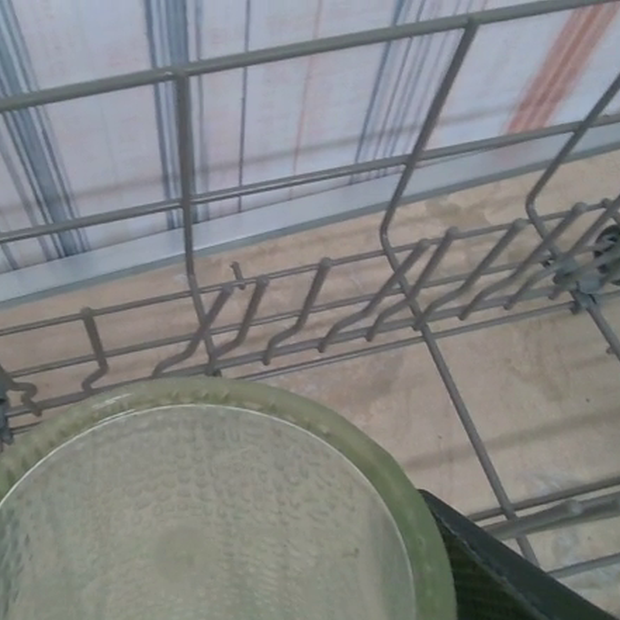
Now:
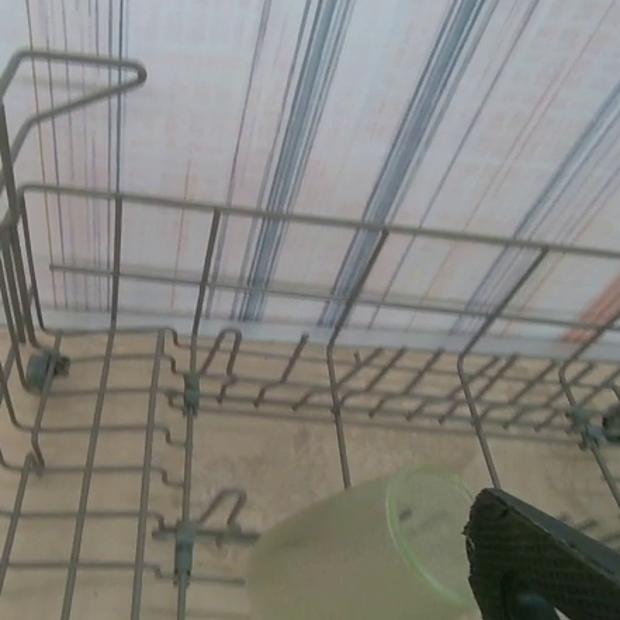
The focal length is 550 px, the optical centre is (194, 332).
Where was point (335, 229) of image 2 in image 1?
[120, 94]
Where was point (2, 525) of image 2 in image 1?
out of view
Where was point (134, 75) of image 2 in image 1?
out of view
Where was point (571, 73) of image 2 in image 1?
out of view
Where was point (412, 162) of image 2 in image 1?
out of view
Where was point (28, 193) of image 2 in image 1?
out of view
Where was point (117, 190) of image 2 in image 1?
out of view
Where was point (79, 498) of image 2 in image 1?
out of view
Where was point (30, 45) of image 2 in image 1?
out of view
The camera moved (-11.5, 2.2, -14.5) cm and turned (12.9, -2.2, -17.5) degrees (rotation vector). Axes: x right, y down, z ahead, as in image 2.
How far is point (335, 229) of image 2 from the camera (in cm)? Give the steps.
Match in image 1: (120, 94)
Lens distortion: small
Without the rotation = (120, 94) rotated by (-12.9, 2.2, 17.5) degrees = (197, 222)
Disparity in x = 197 - 335 = -138 px
Pixels from centre = 197 - 194 = 3 px
Depth = (focal length × move right - pixels from centre × move ahead) / disparity = (550 × (-11.5) - 3 × (-14.5)) / (-138) = (-6325 - (-43.5)) / (-138) = -6281.5 / (-138) = 45.5 cm
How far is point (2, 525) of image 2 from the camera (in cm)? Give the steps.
Match in image 1: out of view, so can't triangulate
Estimated depth ≈ 35.9 cm
